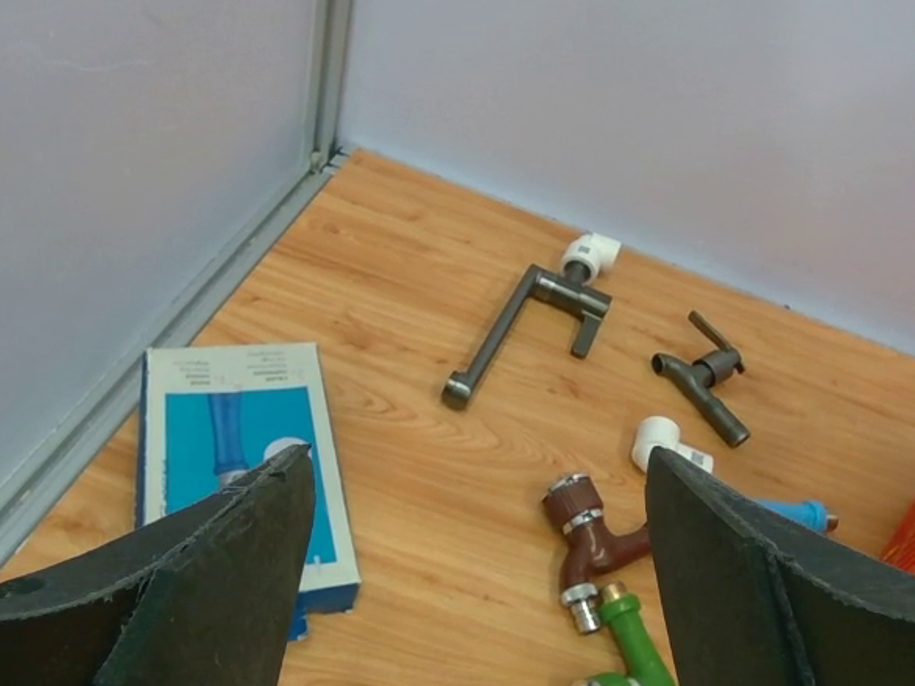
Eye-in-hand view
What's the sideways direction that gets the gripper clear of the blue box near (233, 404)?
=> right
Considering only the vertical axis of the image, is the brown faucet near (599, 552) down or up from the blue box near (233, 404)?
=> down
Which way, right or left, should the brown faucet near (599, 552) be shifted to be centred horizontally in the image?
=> left
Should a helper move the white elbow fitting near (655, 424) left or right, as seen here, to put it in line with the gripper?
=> left
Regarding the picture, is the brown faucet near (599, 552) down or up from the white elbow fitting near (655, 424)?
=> down
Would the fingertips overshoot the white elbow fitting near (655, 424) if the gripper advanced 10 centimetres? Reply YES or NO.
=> NO
